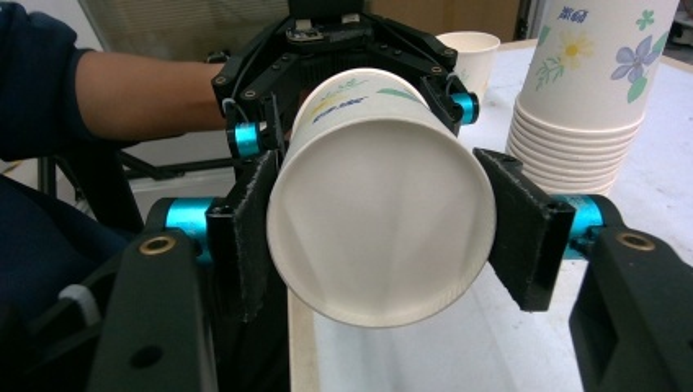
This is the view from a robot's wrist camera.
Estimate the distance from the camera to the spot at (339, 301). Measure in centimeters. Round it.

9 cm.

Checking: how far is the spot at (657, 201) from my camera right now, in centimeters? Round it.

28 cm.

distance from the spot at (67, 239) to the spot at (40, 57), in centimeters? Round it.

17 cm.

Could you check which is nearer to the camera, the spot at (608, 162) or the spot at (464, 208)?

The spot at (464, 208).

